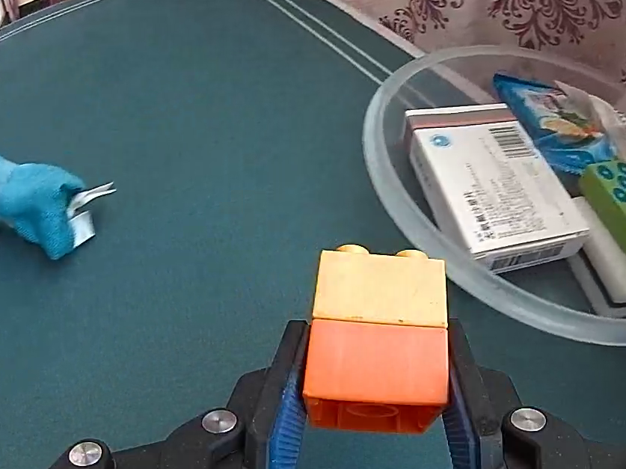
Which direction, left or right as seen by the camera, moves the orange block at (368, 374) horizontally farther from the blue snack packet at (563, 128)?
left

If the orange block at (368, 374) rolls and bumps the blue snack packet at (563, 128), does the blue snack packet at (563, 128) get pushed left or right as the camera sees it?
right

